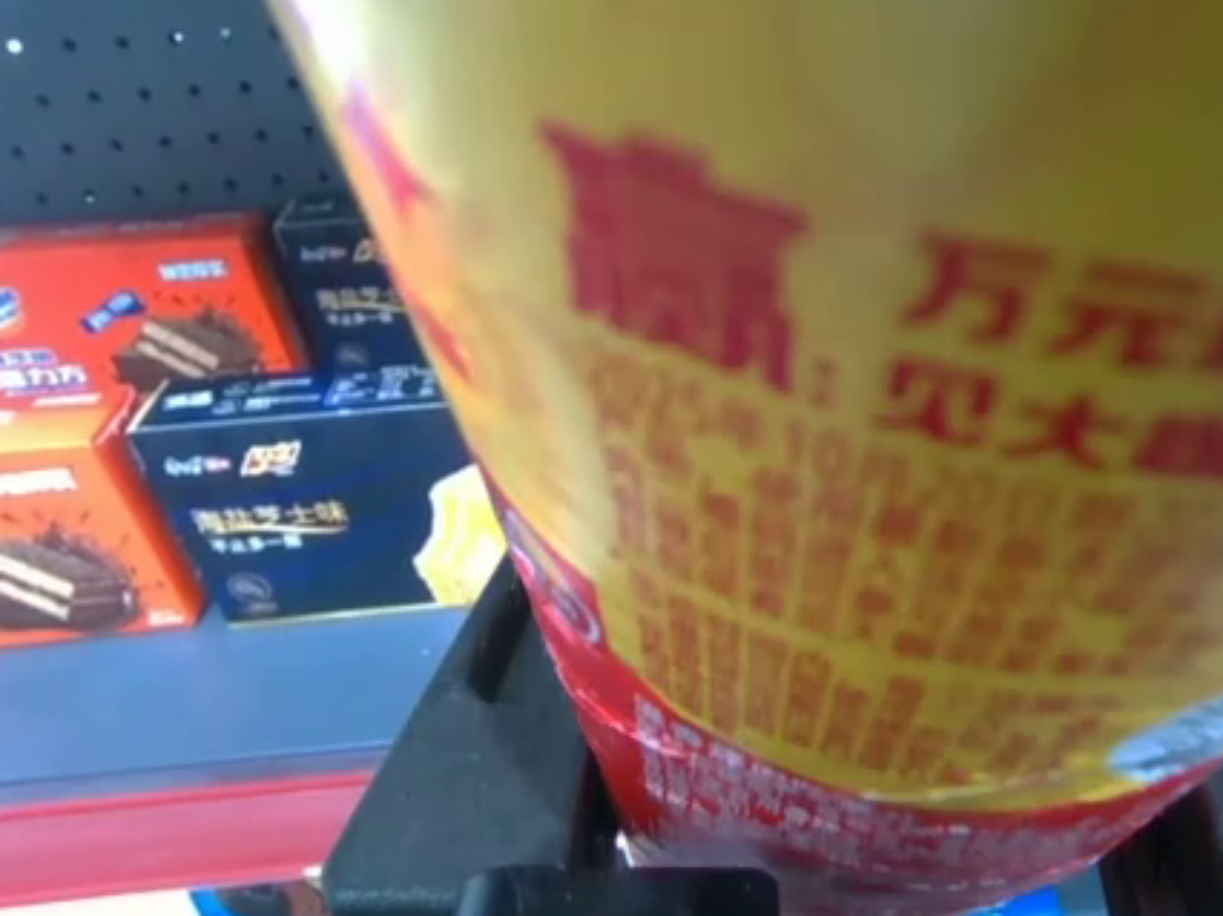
the dark blue carton located at (297, 460) width (real) (metres) ... 0.10
